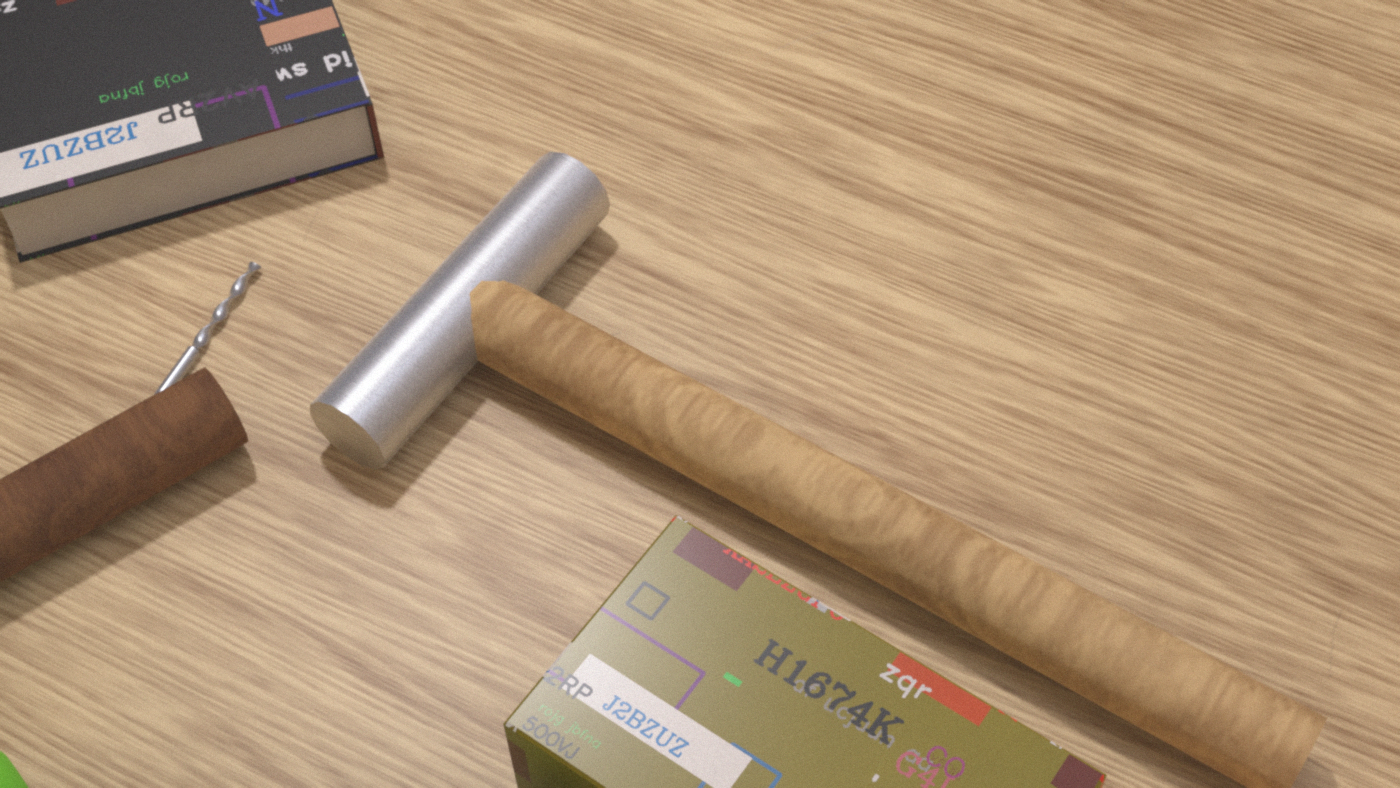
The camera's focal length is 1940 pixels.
How far from the camera would you say the hammer at x=783, y=480 is, in millimetres?
=> Close to 522 mm.
Depth check: which is nearer the camera, the spot at x=807, y=713 or the spot at x=191, y=553?
=> I'd say the spot at x=807, y=713.
How far into the scene is the spot at x=543, y=192, counting from the camera, in millimetres?
=> It's 578 mm away.
Work out how far the spot at x=287, y=314 is from the camera's viewpoint. (Unit: millimetres)
=> The camera is 586 mm from the spot at x=287, y=314.
Estimate how far the hammer at x=783, y=480 lies from the spot at x=1283, y=21 in the physical scene. (Unit: millimetres)
=> roughly 262 mm
distance from camera to the spot at x=1123, y=181, in millimetres?
=> I'd estimate 612 mm.
What is the distance between the camera and the spot at x=1283, y=21, in millimetres?
=> Close to 651 mm.
Between the spot at x=807, y=713 and the spot at x=156, y=503, how far is it, in millimetres?
=> Close to 219 mm.
